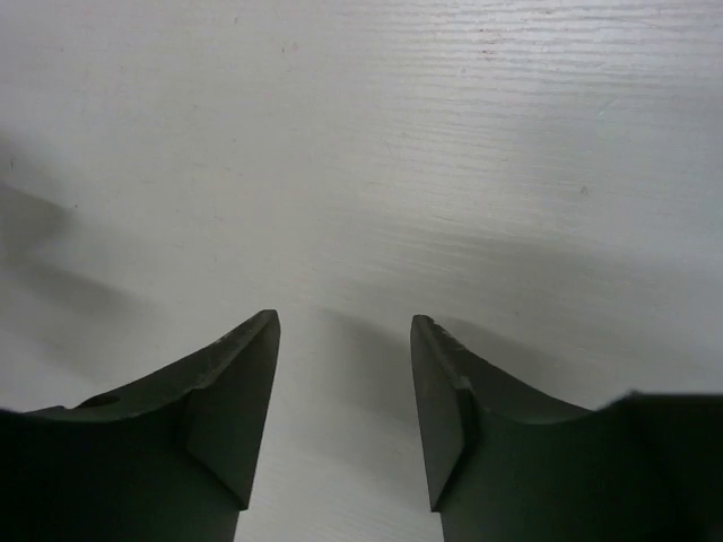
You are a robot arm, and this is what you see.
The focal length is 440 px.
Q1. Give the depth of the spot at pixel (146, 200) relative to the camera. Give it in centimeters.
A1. 22.6 centimeters.

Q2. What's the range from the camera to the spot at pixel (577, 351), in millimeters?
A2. 164 millimeters.

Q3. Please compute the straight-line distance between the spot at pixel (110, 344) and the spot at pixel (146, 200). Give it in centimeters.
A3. 9.7 centimeters.

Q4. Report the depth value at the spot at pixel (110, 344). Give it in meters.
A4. 0.263 meters.

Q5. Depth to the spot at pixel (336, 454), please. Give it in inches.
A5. 8.6 inches.

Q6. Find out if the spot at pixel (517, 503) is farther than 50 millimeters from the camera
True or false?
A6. True.

